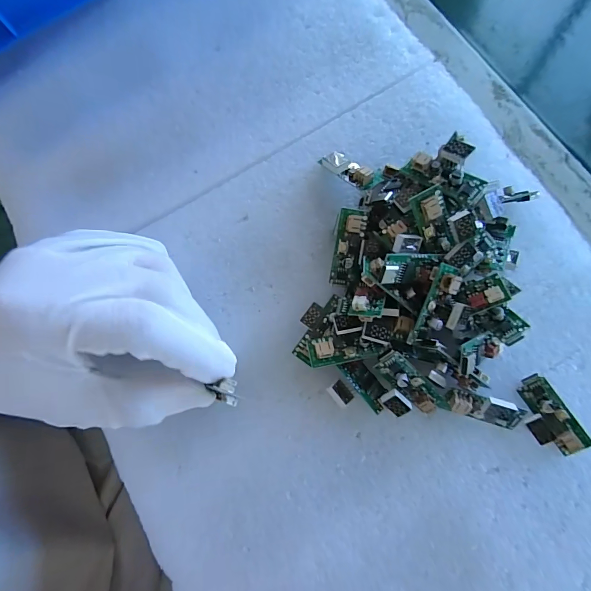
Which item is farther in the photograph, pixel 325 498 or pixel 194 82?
pixel 194 82

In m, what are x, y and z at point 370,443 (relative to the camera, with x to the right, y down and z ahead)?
(0.037, 0.073, 0.172)

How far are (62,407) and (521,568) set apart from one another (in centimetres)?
22.0

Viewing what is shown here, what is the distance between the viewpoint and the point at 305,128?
0.683 ft

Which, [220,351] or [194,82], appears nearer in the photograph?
[220,351]

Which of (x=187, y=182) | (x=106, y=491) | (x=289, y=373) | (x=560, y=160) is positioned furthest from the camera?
(x=106, y=491)

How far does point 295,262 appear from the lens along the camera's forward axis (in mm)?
193

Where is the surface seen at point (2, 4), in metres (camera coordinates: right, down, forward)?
(-0.181, -0.180, 0.215)

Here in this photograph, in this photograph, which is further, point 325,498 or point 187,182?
point 187,182

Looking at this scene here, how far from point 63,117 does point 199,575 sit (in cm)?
27.0

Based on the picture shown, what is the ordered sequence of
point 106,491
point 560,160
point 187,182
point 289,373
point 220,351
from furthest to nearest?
point 106,491
point 560,160
point 187,182
point 289,373
point 220,351

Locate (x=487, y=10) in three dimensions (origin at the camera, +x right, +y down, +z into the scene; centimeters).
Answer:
(23.2, -34.4, 42.0)

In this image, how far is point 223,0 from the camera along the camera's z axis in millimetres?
232

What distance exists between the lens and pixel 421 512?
166 millimetres

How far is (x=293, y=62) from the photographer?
0.221 metres

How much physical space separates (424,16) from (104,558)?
479 mm

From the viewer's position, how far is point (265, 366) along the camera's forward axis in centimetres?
18.2

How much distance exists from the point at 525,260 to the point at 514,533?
0.445 ft

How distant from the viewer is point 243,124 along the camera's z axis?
21.1cm

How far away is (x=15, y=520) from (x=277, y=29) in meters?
0.342

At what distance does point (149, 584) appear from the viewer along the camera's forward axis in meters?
0.304

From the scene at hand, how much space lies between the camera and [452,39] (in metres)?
0.261

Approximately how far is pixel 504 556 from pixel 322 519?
8.5 cm
